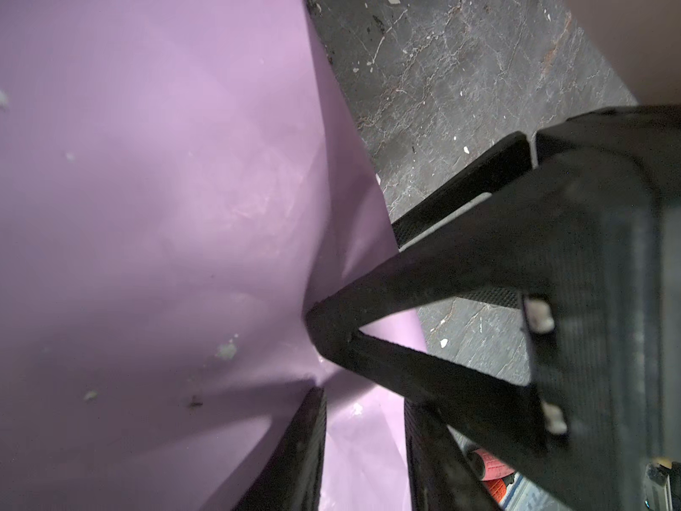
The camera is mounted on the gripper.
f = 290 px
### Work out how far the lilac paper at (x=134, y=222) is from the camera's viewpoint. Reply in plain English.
Seen from the camera, the lilac paper at (x=134, y=222) lies at a depth of 59 mm.

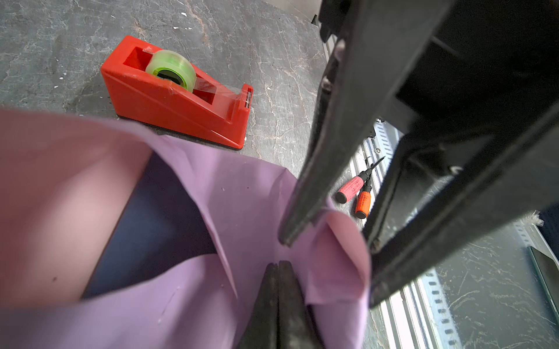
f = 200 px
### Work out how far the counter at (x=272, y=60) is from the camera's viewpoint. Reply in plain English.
Seen from the camera, the counter at (x=272, y=60) lies at a depth of 412 mm.

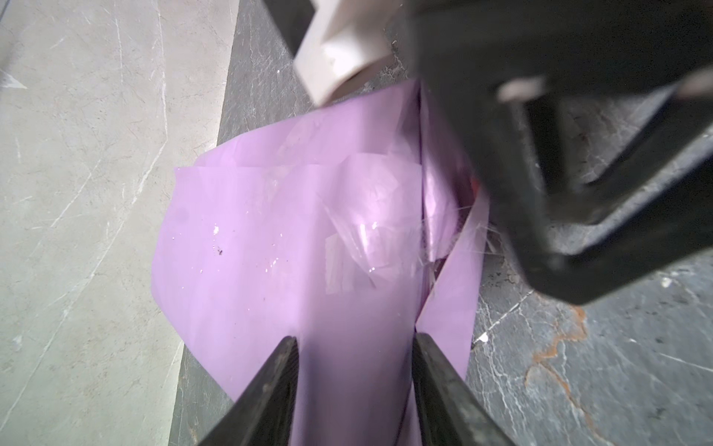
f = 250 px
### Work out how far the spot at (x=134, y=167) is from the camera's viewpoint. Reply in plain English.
Seen from the camera, the spot at (x=134, y=167) lies at a depth of 348 mm.

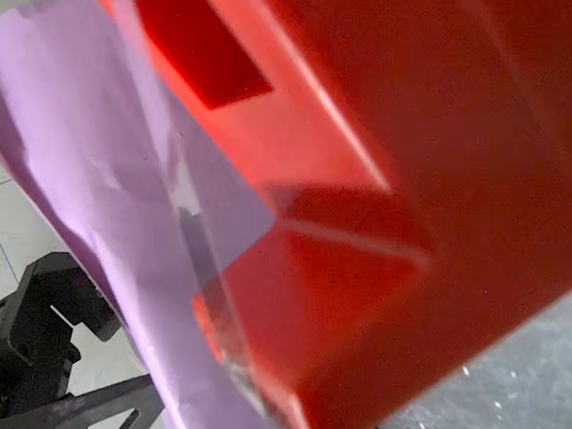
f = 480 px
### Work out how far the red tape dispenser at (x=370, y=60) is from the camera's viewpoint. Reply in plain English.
Seen from the camera, the red tape dispenser at (x=370, y=60) lies at a depth of 57 mm.

